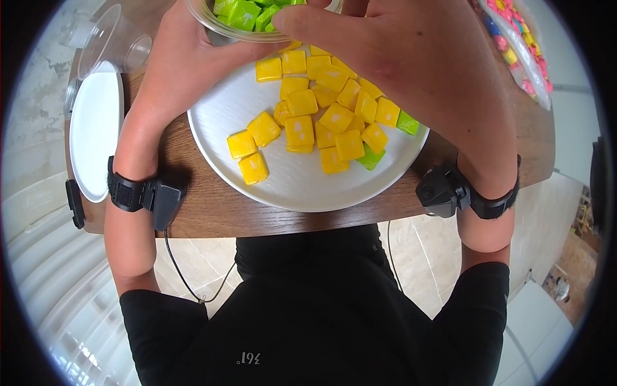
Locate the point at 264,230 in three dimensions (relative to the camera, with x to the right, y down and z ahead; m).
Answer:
(-0.042, 0.046, 0.206)

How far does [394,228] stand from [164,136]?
1088mm

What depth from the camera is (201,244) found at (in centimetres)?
107.5

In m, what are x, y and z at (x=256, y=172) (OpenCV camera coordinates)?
(-0.041, -0.012, 0.169)

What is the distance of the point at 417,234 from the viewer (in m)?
1.00

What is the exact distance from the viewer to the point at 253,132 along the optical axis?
0.15m

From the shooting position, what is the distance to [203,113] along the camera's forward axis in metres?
0.16

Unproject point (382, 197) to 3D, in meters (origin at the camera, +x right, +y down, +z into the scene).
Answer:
(0.082, 0.011, 0.194)

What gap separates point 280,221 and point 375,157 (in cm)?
11.4

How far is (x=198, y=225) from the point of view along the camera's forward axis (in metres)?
0.21

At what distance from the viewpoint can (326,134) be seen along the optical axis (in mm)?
161

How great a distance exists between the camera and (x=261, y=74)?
152 millimetres

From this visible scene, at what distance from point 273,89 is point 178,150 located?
123 millimetres

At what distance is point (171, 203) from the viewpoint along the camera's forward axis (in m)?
0.17

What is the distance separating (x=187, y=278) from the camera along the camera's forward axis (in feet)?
3.62
